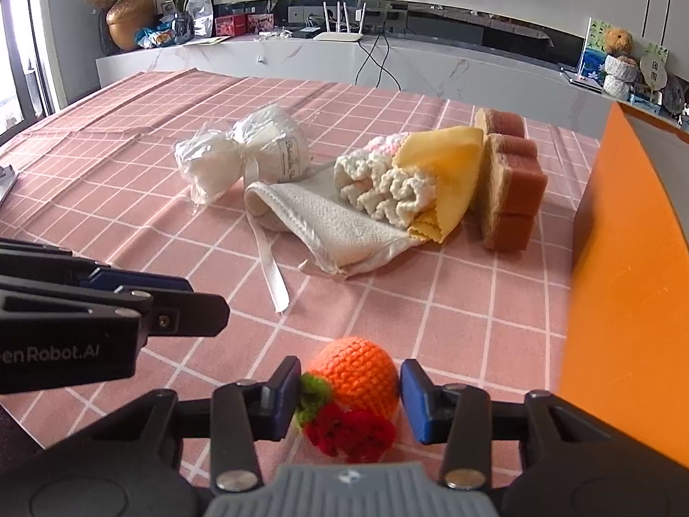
Width of the orange ball please.
[1] 65 mm
[2] 11 mm
[3] 36 mm
[4] 20 mm

[3]

So how far away from us is the box located at [227, 26] in this picture?
[1] 1651 mm
[2] 3362 mm

[1]

